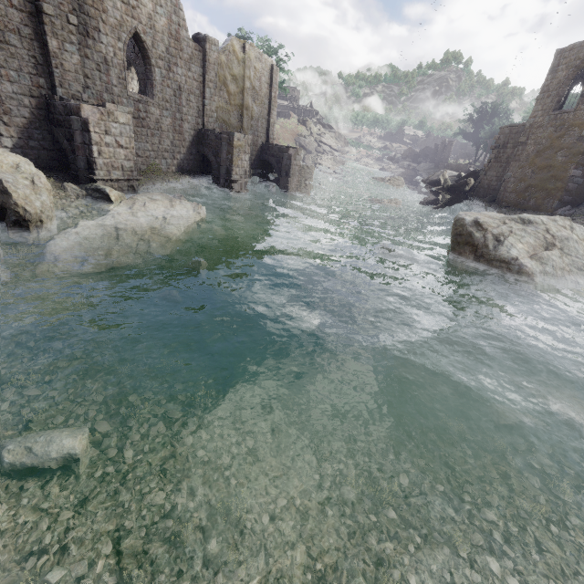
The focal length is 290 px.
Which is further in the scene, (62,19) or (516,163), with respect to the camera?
(516,163)

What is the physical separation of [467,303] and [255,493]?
1019cm

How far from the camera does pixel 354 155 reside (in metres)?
73.9

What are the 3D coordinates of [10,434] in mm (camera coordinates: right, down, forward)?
(-4425, 2245, 4590)

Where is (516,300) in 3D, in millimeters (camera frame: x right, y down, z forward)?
(8367, 324, 10906)

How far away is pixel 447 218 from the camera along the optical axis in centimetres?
2472

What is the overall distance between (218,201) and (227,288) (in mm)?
10270

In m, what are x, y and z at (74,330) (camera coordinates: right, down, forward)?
(-5.05, 0.90, 6.77)

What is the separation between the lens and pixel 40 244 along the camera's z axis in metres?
9.16

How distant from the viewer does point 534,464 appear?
5613 millimetres

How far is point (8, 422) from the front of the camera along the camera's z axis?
15.5ft

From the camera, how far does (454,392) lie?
285 inches

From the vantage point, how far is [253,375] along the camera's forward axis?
22.2 ft

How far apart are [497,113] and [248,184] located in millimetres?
65916

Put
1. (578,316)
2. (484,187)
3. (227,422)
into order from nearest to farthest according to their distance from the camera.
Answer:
(227,422) < (578,316) < (484,187)

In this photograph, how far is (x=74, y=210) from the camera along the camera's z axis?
37.7 feet

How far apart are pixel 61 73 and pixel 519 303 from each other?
21346 millimetres

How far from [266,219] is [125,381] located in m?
13.4

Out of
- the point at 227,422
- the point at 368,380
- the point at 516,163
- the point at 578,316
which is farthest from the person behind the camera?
the point at 516,163

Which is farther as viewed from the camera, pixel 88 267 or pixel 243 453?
pixel 88 267

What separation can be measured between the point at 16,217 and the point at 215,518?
977cm

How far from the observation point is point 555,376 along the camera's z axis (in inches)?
298

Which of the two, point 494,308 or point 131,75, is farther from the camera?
point 131,75
